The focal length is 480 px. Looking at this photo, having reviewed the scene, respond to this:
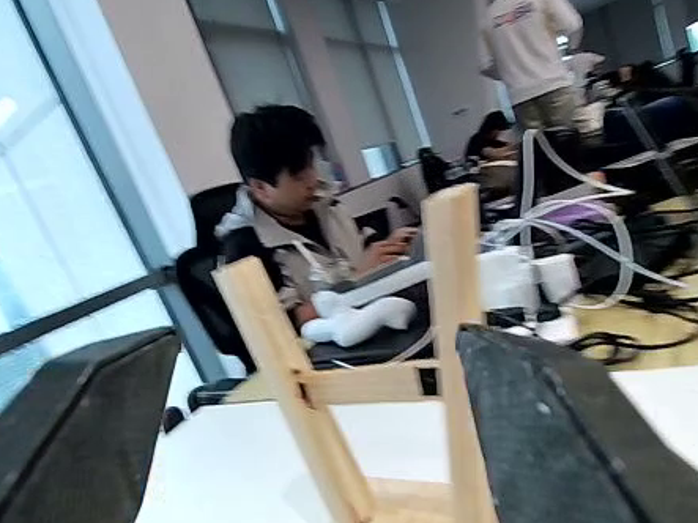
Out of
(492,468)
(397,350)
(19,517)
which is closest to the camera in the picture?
(19,517)

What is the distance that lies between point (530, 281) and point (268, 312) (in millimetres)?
409

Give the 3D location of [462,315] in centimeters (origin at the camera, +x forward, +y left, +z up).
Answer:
(24.6, -5.8, -2.8)

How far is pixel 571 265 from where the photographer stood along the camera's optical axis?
2.028 ft

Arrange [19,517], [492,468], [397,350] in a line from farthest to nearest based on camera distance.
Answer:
[397,350]
[492,468]
[19,517]

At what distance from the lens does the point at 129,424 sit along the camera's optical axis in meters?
0.07

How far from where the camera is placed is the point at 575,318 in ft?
2.06

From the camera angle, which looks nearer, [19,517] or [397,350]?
[19,517]

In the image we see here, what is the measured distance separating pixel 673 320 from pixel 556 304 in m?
0.12

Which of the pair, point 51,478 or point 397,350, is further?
point 397,350

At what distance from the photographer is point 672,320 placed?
1.811 ft

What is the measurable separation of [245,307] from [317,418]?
8.9 cm

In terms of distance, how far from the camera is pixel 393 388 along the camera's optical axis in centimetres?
28.1

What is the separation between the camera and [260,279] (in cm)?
32.7

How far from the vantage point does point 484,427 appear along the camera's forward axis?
87mm

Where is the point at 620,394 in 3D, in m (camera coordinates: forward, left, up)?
(0.065, -0.036, -0.018)

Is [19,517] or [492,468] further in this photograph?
[492,468]

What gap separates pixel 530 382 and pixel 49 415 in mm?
66

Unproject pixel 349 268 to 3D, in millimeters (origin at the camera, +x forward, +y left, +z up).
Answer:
(994, 1, -16)

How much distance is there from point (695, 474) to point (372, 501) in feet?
1.06

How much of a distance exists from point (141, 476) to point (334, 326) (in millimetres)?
701

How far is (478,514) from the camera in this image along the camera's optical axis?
26.0cm

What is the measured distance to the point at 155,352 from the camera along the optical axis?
85 millimetres
